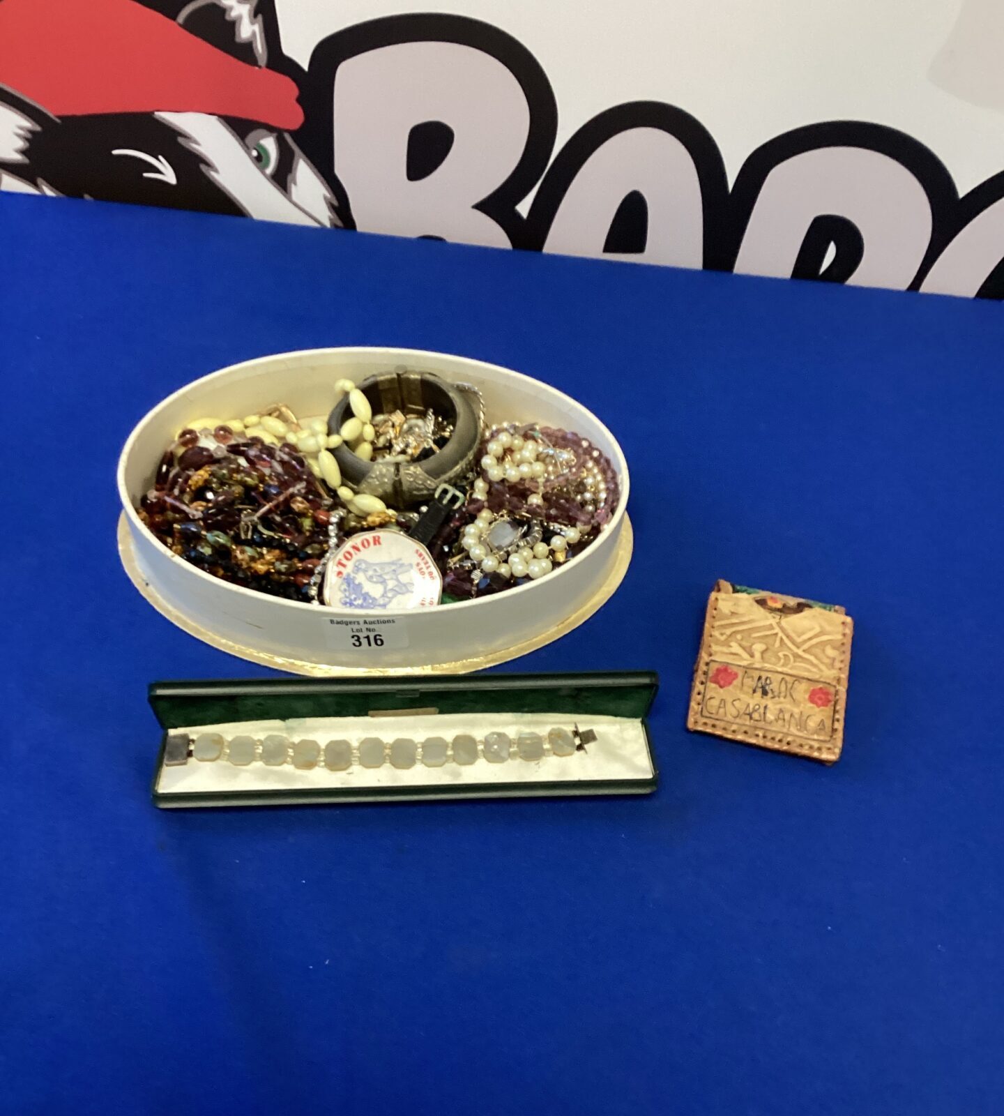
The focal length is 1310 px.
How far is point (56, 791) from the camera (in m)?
0.570
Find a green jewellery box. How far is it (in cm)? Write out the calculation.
Pixel: (404, 739)
Edges: (163, 743), (645, 734)
Apparent size = √((645 - 163)² + (743 - 734)²) = 482 px
True size ≈ 21.2 cm
Distance from the camera = focal length · true size / apparent size = 1310 · 21.2 / 482 = 57.6 cm
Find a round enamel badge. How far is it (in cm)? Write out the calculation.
Pixel: (382, 574)
Edges: (325, 574), (440, 574)
Apparent size = 440 - 325 = 115 px
True size ≈ 5.4 cm
Distance from the camera = focal length · true size / apparent size = 1310 · 5.4 / 115 = 61.5 cm
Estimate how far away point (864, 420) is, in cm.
77.2
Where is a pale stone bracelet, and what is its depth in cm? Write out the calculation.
Pixel: (371, 749)
Edges: (164, 752), (592, 739)
Apparent size = √((592 - 164)² + (752 - 739)²) = 428 px
True size ≈ 18.8 cm
Distance from the camera = focal length · true size / apparent size = 1310 · 18.8 / 428 = 57.5 cm
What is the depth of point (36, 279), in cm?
80.2
